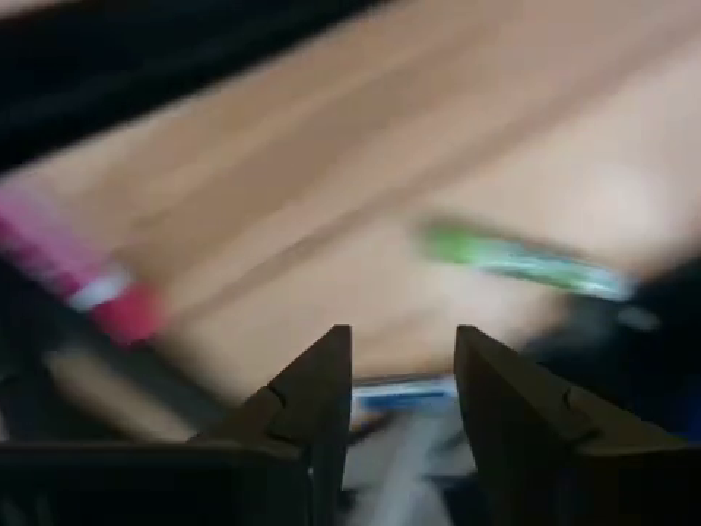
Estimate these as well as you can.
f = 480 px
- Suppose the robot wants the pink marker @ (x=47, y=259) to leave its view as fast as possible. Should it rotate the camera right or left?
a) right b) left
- a
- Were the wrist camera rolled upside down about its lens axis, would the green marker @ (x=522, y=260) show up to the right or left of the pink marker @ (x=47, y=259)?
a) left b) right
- a
